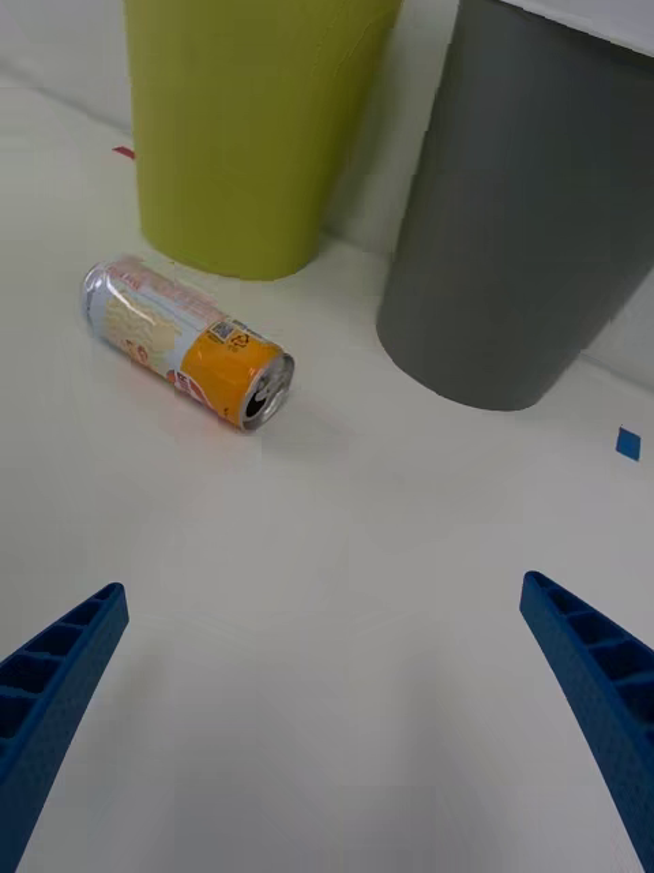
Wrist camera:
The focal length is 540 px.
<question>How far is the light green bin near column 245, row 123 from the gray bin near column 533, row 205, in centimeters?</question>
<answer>19.6 centimeters</answer>
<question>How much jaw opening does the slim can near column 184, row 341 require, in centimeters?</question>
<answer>5.4 centimeters</answer>
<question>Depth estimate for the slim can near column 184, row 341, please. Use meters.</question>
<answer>0.302 meters</answer>
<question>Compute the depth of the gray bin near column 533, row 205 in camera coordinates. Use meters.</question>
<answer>0.300 meters</answer>
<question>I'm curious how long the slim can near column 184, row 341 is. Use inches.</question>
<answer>5.5 inches</answer>
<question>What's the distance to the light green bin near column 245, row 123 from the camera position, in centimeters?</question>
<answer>35.6 centimeters</answer>
